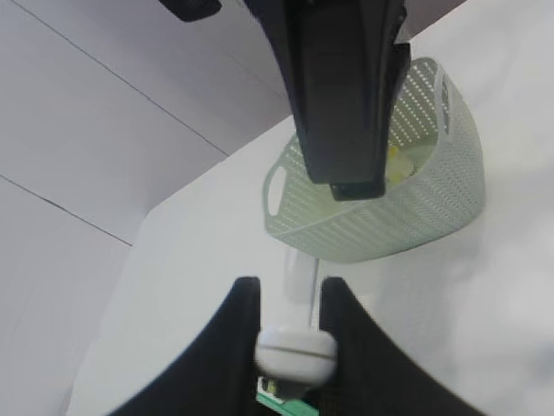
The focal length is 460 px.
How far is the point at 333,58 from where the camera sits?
158 mm

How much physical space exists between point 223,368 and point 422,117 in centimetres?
44.1

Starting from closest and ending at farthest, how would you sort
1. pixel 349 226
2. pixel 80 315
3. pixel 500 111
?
pixel 349 226 → pixel 500 111 → pixel 80 315

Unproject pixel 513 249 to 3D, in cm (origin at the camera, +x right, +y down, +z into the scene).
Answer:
(18.3, 3.2, 36.2)

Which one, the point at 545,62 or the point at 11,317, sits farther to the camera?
the point at 11,317

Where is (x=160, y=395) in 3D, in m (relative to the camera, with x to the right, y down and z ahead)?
(-0.017, 0.028, 0.071)

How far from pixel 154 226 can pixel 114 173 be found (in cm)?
16.0

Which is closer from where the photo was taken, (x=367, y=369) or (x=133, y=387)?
(x=367, y=369)

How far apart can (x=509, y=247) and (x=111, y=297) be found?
79.5cm

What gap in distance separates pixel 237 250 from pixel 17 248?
1.443ft

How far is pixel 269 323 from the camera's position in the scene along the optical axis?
54.3 cm

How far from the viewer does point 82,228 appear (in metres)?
0.95

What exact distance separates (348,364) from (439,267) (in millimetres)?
348

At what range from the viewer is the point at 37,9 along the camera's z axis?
1020mm

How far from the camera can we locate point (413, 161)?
19.01 inches

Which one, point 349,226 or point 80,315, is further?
point 80,315

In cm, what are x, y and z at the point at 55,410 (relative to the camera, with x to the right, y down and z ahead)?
(-38.4, 35.0, 83.3)

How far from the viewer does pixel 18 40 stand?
0.97 metres

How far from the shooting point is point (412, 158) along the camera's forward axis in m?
0.49

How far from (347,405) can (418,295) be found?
0.35 meters

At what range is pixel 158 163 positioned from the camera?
112.9 cm

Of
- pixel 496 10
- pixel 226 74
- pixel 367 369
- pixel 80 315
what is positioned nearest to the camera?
pixel 367 369

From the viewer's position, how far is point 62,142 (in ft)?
3.18
